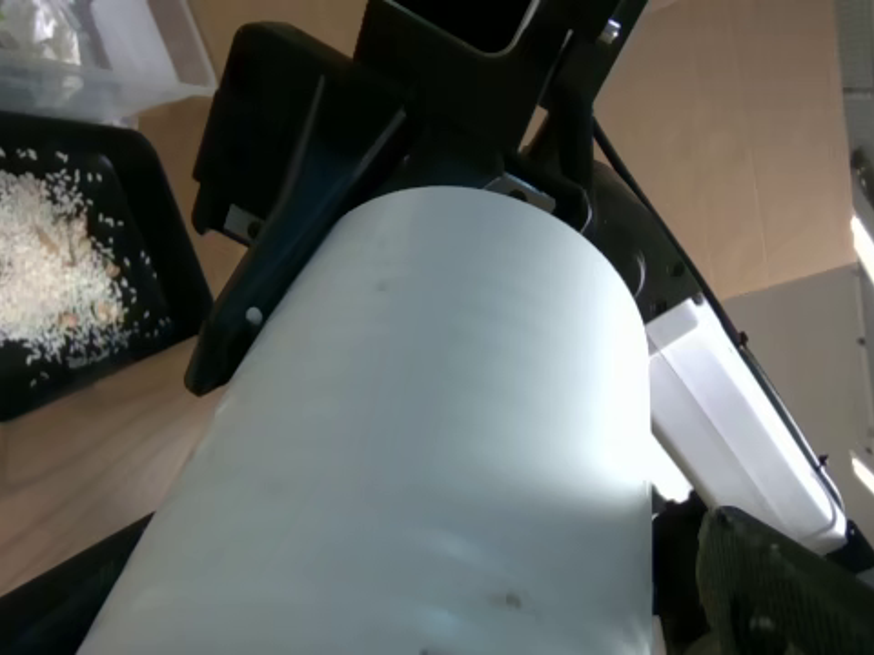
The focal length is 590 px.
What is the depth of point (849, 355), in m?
3.413
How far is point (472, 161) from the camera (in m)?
0.140
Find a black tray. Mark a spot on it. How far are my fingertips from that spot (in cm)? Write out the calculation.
Where the fingertips would meet: pixel (446, 537), depth ≈ 9.5 cm
Black tray: pixel (0, 390), depth ≈ 37.4 cm
Forward = object depth - fingertip depth = 37.4 - 9.5 = 27.9 cm
Right of the fingertips ≈ -28.8 cm
Down from the fingertips ≈ 0.6 cm
Distance = √(forward² + right² + down²) = √(27.9² + (-28.8)² + 0.6²) = 40.1 cm
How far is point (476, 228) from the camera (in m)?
0.094
